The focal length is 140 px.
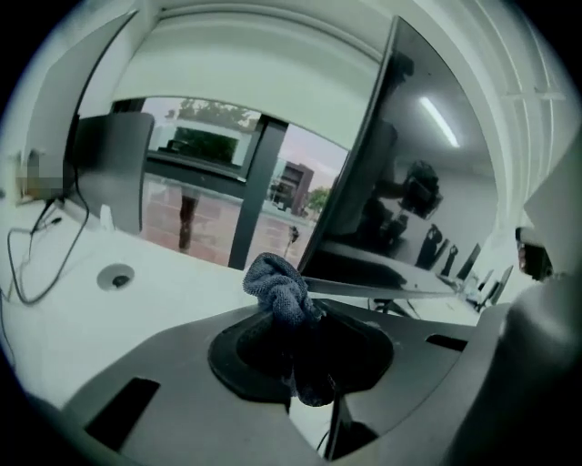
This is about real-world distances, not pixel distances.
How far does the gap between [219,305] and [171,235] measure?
0.575m

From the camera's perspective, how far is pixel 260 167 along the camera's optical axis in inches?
19.11

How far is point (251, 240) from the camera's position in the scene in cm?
57.1

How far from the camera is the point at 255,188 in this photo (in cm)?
50.9

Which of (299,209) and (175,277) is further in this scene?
(299,209)

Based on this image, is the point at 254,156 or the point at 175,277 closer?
the point at 175,277

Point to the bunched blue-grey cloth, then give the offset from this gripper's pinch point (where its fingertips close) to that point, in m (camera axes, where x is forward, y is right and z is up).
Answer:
(275,289), offset (-0.014, -0.022, 0.011)

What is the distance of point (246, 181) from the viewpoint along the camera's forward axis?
0.502 m

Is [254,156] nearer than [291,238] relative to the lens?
Yes

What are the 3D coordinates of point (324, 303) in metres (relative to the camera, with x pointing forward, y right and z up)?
(0.095, 0.022, -0.054)

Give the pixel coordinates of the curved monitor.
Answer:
(427, 182)

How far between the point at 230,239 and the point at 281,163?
389 mm

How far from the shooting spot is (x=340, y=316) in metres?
0.077

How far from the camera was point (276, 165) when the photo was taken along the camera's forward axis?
49.1cm

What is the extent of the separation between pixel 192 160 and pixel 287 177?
40.6cm

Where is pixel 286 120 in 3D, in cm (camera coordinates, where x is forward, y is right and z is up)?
(41.3, -2.9, 39.9)

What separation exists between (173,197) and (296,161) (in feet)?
1.796

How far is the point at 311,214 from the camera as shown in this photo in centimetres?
57.9

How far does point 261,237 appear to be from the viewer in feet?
1.885
